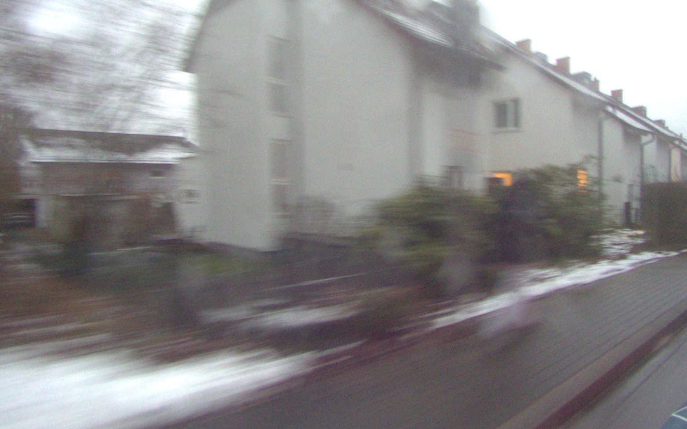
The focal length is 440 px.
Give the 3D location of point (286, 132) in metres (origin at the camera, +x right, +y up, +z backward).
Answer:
(-1.62, 2.23, -12.30)

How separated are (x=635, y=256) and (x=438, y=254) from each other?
21.7 feet

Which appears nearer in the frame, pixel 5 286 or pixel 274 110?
pixel 5 286

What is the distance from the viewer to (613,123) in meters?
20.4

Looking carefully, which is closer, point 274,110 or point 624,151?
point 274,110

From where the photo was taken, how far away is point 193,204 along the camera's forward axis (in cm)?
1796

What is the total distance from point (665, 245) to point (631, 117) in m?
11.2

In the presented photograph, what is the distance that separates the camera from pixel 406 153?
9.64 metres

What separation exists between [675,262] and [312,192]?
28.1 feet

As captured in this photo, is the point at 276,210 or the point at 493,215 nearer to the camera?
the point at 493,215

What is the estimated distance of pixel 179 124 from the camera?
44.3 ft

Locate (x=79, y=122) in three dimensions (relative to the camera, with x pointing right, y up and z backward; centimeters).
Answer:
(-647, 218, -1051)

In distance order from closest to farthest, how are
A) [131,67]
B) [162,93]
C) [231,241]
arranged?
[131,67], [162,93], [231,241]

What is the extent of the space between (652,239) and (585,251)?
16.9 feet

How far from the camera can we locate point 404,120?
9.60m

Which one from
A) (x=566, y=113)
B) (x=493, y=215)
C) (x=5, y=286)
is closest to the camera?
(x=493, y=215)

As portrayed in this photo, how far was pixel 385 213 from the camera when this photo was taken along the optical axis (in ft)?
21.6

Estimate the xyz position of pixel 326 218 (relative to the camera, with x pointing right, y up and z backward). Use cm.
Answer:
(-42, -8, -1038)

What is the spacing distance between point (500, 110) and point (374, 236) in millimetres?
13832

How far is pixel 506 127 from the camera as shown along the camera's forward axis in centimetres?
1771

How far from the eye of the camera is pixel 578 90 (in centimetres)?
1548

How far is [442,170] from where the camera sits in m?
10.4

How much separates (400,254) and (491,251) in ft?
4.94
